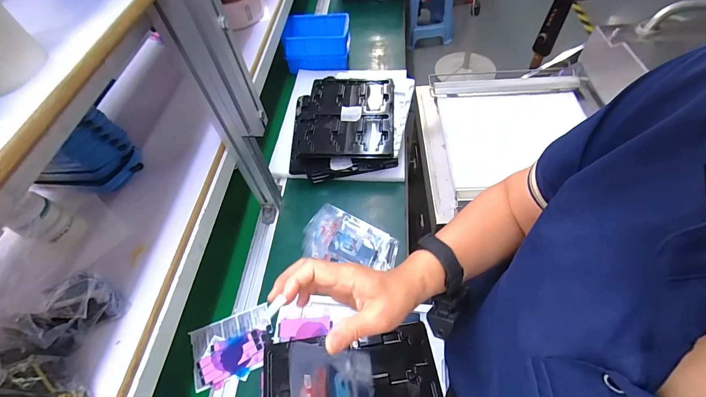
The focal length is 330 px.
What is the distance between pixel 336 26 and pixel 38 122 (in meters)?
0.90

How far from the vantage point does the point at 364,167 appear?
30.53 inches

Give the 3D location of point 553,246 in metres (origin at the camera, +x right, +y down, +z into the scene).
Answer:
(0.158, 0.038, 0.259)

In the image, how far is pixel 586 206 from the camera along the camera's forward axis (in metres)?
0.24

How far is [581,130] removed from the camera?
0.33 meters

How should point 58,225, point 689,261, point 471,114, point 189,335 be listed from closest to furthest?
point 689,261 → point 58,225 → point 189,335 → point 471,114

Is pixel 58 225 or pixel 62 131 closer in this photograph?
pixel 62 131

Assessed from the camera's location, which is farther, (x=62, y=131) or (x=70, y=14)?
(x=70, y=14)

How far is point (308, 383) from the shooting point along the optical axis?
296 millimetres

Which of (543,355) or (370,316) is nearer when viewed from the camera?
(543,355)

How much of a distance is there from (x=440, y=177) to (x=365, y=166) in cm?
20.1

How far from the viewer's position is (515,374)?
26.9cm

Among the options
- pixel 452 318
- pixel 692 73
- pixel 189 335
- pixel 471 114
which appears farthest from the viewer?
pixel 471 114

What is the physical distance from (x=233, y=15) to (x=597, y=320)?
0.87 meters

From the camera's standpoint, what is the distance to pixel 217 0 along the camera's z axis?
0.40 metres

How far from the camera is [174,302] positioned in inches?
20.17

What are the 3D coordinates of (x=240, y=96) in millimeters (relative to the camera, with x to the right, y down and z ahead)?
(-171, -155, 499)

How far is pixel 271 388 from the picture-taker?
20.60 inches

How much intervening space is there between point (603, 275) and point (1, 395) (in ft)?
1.74

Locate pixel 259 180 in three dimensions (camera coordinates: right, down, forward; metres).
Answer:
(-0.192, -0.038, 0.674)

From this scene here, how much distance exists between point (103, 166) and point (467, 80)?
90.0 cm

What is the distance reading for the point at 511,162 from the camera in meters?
1.12

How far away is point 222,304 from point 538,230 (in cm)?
85.5
